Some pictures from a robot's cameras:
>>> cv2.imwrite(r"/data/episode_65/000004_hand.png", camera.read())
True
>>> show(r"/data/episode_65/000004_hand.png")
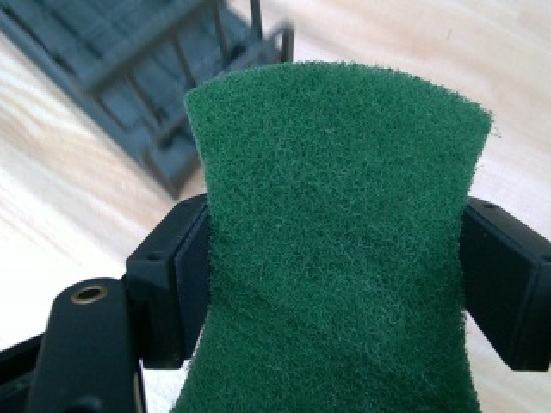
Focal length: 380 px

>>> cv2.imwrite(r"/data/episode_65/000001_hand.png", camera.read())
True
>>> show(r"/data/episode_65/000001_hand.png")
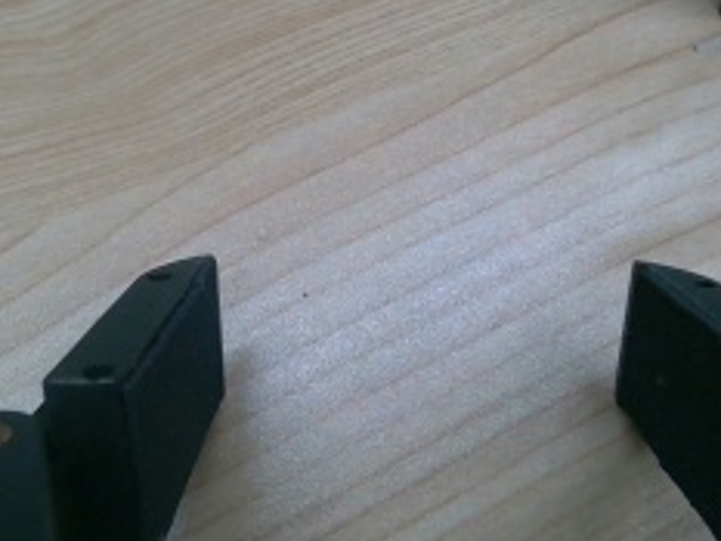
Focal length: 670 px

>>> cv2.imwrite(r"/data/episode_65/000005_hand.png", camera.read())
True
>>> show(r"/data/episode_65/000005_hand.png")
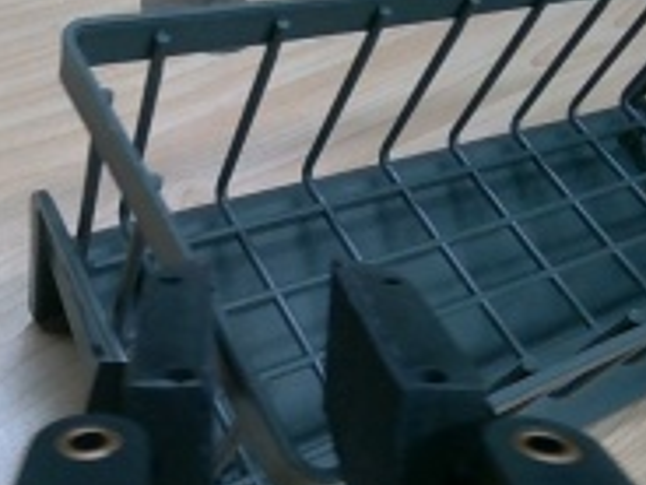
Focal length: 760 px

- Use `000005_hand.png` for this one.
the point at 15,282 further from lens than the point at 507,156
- no
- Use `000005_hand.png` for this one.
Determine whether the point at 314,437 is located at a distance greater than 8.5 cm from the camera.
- yes
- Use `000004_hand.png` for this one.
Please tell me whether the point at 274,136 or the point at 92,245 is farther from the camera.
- the point at 92,245
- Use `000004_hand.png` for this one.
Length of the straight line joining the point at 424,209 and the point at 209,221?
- 4.8 cm
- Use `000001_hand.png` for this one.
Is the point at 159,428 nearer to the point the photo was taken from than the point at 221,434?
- yes
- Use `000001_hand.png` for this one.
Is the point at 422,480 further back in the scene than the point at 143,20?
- no
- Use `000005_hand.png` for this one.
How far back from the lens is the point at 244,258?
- 21.5 cm
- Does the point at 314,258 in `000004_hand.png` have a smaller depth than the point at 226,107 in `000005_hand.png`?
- yes
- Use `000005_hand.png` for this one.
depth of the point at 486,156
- 27.1 cm
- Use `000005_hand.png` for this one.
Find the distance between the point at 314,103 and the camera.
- 30.5 cm
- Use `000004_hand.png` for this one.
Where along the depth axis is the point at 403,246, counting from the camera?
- 7.9 cm
